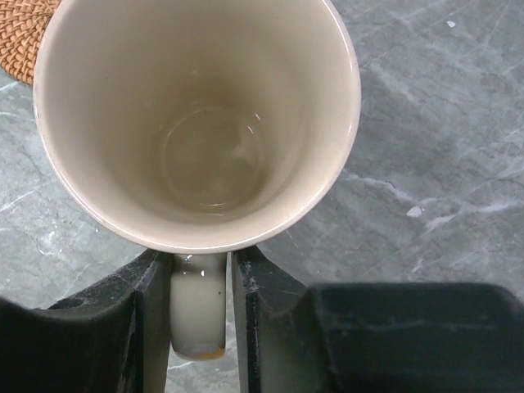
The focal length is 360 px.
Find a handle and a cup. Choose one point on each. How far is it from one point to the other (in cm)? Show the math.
Handle: at (196, 286), depth ~ 11.9 cm
Cup: at (196, 92), depth ~ 19.5 cm
Difference in the image plane ~ 8.7 cm
Depth difference = 19.5 - 11.9 = 7.6 cm
Total distance = sqrt(difference in the image plane**2 + depth difference**2) = sqrt(8.7**2 + 7.6**2) = 11.6 cm
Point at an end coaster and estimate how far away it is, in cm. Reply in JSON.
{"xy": [16, 18], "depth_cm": 24.6}
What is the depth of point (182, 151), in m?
0.230
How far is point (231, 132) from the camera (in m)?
0.228
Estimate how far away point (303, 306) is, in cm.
3.7
